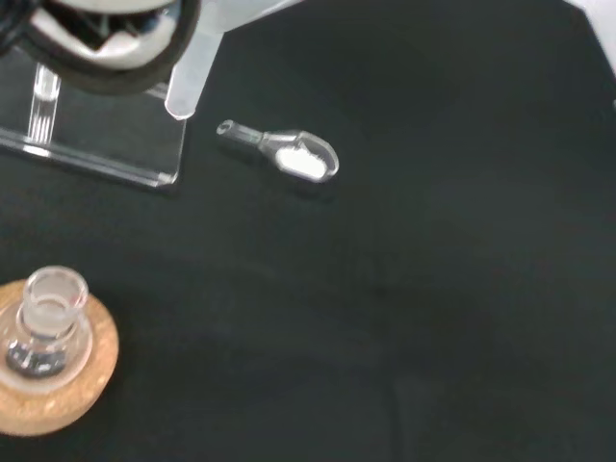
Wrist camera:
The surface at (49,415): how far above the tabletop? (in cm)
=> 2.8 cm.
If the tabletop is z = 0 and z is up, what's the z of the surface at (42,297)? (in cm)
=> 8.6 cm.
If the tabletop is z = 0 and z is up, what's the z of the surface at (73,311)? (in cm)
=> 8.0 cm.
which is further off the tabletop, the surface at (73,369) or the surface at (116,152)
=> The surface at (73,369).
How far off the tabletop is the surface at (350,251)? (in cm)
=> 0.0 cm.
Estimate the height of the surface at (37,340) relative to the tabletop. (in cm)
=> 5.2 cm.
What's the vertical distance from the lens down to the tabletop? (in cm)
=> 34.9 cm.
